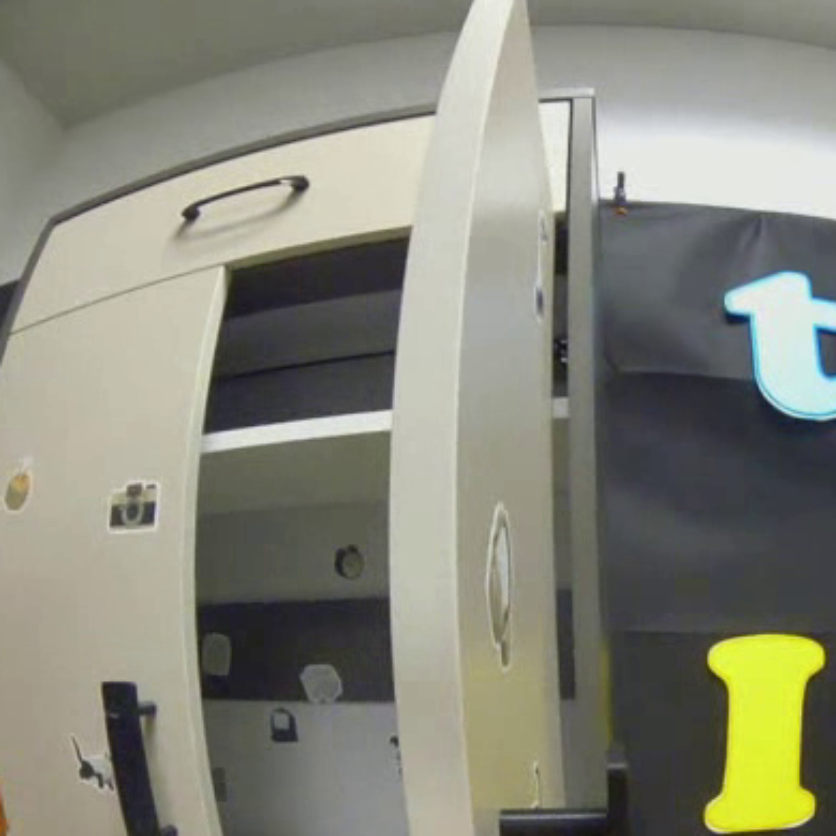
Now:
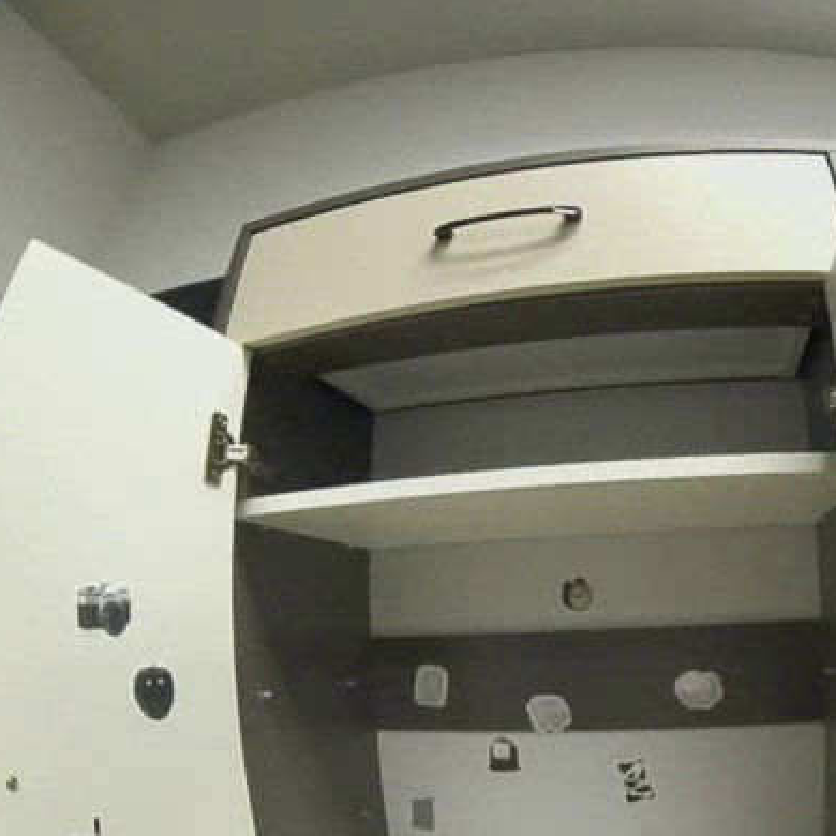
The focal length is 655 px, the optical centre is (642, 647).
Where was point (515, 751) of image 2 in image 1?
[293, 722]
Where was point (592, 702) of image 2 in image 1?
[362, 672]
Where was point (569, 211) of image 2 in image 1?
[296, 181]
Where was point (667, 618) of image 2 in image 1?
hidden
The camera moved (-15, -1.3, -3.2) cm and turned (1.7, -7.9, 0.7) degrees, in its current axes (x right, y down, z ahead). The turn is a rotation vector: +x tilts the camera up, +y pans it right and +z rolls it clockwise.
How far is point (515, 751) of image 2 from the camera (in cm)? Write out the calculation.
In image 1: (293, 722)
Lens distortion: too large to triangulate
Depth ≈ 65.1 cm
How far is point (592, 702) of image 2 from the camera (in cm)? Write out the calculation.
In image 1: (362, 672)
Lens distortion: too large to triangulate
Depth ≈ 64.7 cm
